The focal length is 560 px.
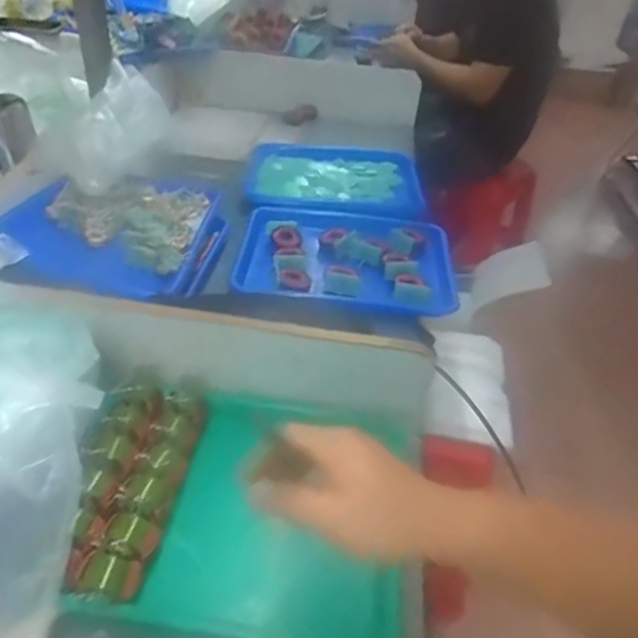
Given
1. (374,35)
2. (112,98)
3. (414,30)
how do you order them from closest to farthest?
(112,98) < (414,30) < (374,35)

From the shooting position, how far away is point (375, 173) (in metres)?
1.15

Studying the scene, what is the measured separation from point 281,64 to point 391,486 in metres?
1.29

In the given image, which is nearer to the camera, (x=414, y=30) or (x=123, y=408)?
(x=123, y=408)

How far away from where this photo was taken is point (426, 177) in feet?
7.45

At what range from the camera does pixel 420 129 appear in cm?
209.7

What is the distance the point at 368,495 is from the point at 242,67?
1.32 m

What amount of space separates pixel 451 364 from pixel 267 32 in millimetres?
930

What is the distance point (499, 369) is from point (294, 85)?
867mm

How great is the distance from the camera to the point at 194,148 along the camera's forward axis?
138.0cm

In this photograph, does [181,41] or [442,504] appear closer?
[442,504]

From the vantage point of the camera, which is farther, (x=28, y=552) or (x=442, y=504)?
(x=28, y=552)

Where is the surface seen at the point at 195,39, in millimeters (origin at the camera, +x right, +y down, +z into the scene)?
(-299, -678, 1362)

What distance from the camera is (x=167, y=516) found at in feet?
1.73

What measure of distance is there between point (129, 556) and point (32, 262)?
42.9 cm

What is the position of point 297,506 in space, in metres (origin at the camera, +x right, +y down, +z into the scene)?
(-0.014, 0.120, 0.358)

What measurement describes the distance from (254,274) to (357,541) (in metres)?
0.54

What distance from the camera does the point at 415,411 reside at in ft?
3.06

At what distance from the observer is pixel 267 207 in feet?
3.24

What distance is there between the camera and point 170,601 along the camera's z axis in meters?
0.48

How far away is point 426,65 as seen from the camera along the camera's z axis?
5.701 ft

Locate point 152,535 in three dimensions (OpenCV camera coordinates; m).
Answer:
(-0.150, 0.196, 0.507)

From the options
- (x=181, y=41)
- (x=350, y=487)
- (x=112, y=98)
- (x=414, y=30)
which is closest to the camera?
(x=350, y=487)
